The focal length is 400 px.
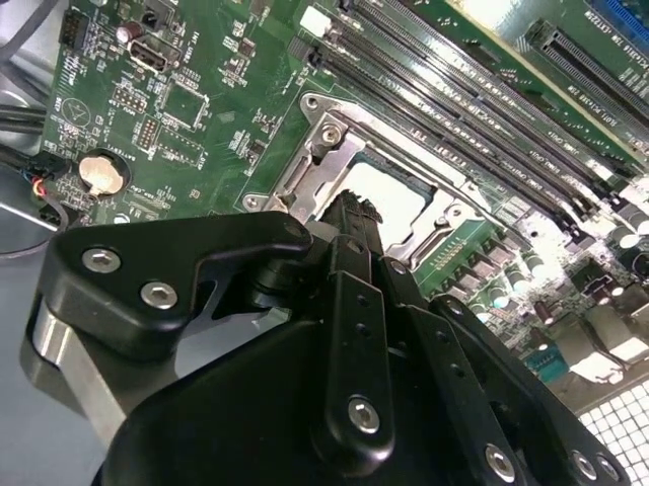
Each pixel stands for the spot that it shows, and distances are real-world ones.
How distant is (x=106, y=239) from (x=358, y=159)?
116 mm

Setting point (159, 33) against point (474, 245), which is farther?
point (474, 245)

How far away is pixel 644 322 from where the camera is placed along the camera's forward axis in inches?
8.12

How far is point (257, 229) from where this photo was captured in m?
0.103

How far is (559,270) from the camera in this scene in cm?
21.0

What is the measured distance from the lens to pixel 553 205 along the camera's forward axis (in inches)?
7.21

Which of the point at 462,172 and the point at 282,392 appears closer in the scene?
the point at 282,392

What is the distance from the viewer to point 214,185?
190 mm

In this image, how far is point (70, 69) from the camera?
0.533 feet

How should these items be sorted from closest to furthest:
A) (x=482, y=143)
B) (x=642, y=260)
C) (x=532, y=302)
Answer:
(x=482, y=143)
(x=642, y=260)
(x=532, y=302)

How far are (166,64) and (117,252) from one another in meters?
0.102

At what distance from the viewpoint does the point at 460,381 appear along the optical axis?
8.0 cm

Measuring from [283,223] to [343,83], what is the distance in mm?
78

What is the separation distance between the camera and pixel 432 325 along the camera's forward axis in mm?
97

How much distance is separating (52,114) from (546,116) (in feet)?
0.682

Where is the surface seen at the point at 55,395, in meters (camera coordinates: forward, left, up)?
(0.078, 0.052, -0.030)

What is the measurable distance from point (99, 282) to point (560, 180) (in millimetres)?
183

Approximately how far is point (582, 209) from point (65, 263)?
19.5 centimetres

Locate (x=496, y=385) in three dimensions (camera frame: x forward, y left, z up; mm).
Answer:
(97, -42, -35)

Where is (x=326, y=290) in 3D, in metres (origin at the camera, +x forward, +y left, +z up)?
(0.098, -0.001, -0.012)

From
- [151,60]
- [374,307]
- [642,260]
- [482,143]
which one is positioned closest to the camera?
[374,307]

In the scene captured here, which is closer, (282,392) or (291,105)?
(282,392)

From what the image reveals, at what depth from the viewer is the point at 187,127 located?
174 mm
